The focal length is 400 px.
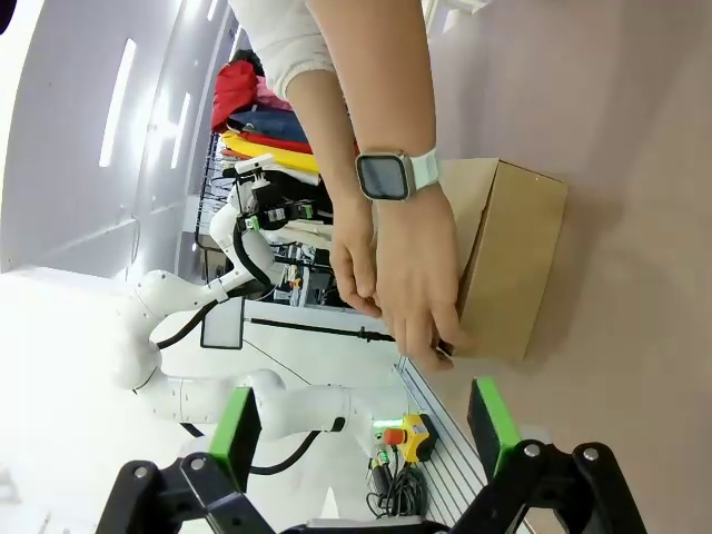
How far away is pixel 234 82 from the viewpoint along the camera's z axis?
1.757m

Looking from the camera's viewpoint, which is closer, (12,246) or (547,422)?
(547,422)

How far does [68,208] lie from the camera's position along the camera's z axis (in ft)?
7.524

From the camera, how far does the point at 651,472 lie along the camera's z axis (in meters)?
0.203

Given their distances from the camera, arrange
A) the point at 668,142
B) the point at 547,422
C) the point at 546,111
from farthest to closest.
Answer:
the point at 546,111
the point at 547,422
the point at 668,142

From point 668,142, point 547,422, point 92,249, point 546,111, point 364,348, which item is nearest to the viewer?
point 668,142

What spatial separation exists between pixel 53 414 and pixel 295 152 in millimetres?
1736

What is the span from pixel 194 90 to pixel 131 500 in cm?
565.4

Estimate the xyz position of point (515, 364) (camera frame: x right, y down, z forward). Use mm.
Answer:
(165, 92, 392)

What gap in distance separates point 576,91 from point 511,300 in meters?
0.220

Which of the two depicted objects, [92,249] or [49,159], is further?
[92,249]

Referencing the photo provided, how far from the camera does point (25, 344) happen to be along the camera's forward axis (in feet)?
4.560

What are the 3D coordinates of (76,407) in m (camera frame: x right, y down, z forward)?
(-1.298, 0.609, 1.468)

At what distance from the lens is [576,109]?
32.9 cm

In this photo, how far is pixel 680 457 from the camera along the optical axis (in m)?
0.183

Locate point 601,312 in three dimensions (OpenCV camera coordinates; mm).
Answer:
(199, 30, 288)

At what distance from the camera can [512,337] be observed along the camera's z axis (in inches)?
14.60

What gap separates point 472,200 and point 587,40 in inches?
8.35

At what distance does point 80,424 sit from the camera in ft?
4.859

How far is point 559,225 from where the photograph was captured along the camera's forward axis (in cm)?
34.8

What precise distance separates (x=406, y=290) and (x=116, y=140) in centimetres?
343.4

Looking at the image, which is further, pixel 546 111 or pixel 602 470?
pixel 546 111

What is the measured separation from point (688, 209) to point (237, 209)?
2.542 ft
